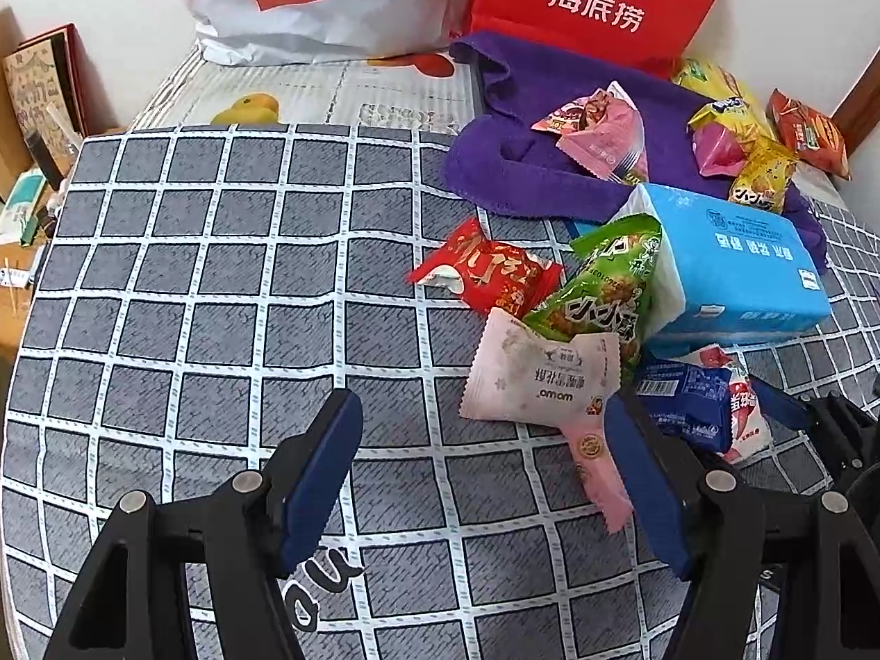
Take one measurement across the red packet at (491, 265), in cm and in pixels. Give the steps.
Real span: about 3.9 cm
Endpoints: (468, 306), (504, 242)
Apparent span = sqrt((504 - 468)^2 + (306 - 242)^2) = 73 px
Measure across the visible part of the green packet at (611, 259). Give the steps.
Real span: about 6.6 cm
Endpoints: (582, 334), (629, 215)
Apparent span = sqrt((629 - 582)^2 + (334 - 215)^2) = 128 px
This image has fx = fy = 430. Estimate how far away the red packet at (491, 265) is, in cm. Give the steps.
Depth = focal length * real span / apparent span = 430 * 3.9 / 73 = 23.0 cm
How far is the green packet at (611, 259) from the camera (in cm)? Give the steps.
Depth = focal length * real span / apparent span = 430 * 6.6 / 128 = 22.2 cm
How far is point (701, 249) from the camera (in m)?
0.213
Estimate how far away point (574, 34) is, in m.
0.363
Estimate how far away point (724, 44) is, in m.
0.463
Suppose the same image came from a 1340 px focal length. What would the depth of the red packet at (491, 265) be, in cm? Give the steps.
Depth = focal length * real span / apparent span = 1340 * 3.9 / 73 = 71.6 cm
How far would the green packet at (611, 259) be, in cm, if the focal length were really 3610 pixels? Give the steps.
Depth = focal length * real span / apparent span = 3610 * 6.6 / 128 = 186.1 cm
